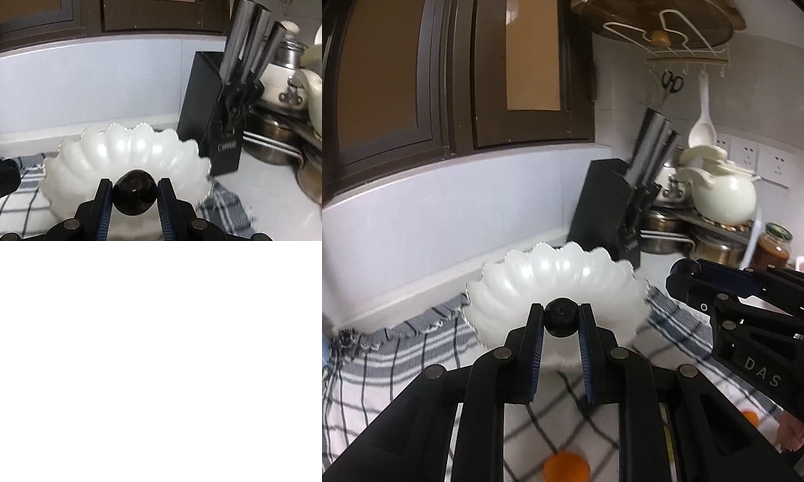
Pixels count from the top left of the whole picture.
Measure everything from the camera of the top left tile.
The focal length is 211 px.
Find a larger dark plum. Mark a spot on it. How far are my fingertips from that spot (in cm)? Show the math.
Where the fingertips would meet: at (136, 185), depth ~ 12.9 cm
Larger dark plum: at (135, 196), depth ~ 11.1 cm
Ahead = object depth - fingertip depth = 11.1 - 12.9 = -1.8 cm
Right of the fingertips ~ -0.1 cm
Down from the fingertips ~ 0.1 cm
Distance = sqrt(ahead**2 + right**2 + down**2) = sqrt((-1.8)**2 + (-0.1)**2 + 0.1**2) = 1.8 cm
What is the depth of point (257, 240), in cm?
6.4
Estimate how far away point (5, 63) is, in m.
0.381
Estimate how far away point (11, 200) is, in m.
0.340
